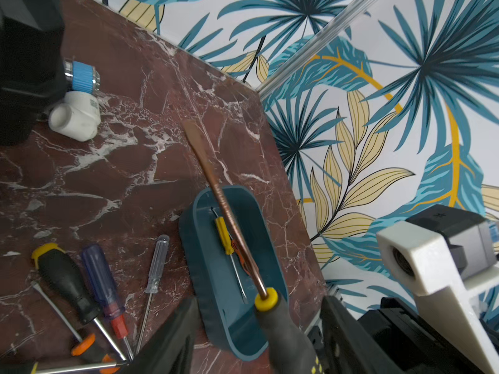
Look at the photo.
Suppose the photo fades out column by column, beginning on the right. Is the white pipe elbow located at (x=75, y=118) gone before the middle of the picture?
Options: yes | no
no
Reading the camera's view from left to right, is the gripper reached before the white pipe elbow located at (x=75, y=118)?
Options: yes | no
no
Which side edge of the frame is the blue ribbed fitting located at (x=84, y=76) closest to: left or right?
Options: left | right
left
